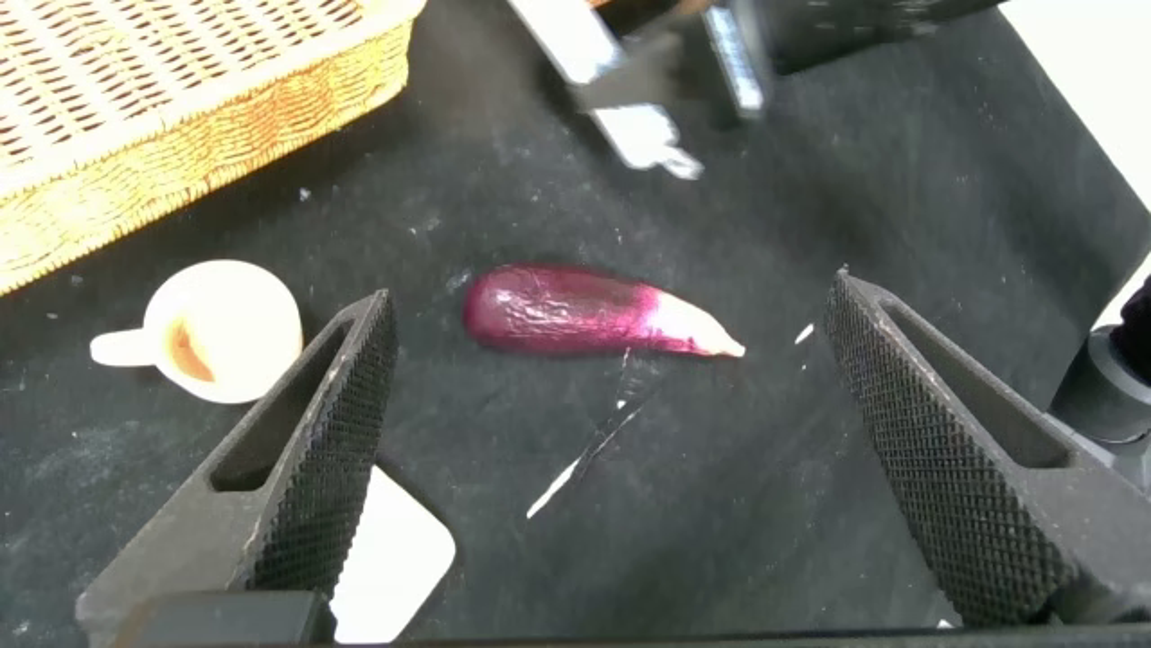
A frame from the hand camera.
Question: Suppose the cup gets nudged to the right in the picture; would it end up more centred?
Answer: yes

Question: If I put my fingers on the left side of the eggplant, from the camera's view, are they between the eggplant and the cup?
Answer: yes

